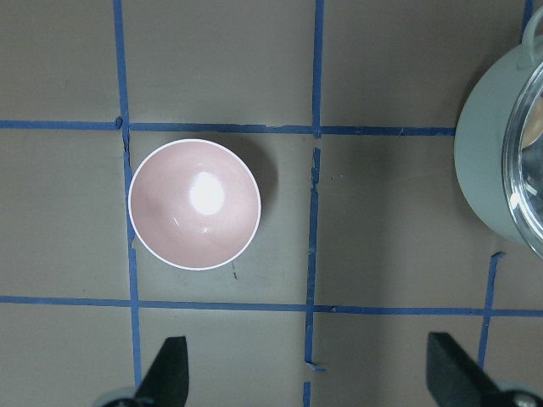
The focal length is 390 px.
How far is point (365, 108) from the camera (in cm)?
49.2
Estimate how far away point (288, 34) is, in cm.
48.0
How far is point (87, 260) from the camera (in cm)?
53.3
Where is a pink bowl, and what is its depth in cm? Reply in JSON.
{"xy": [195, 197], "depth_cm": 51.2}
